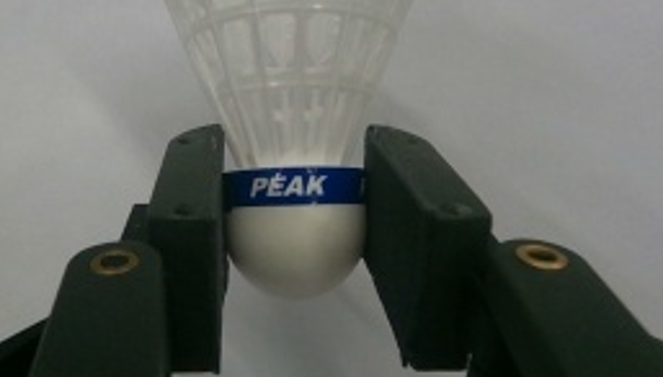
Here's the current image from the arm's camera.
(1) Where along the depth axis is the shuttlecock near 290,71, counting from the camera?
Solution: roughly 99 mm
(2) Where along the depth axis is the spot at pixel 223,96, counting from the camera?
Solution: roughly 101 mm
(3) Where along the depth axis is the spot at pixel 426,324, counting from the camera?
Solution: roughly 84 mm
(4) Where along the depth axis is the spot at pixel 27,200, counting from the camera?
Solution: roughly 143 mm
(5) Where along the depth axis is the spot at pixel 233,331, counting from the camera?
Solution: roughly 132 mm
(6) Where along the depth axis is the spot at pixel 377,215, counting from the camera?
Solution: roughly 98 mm
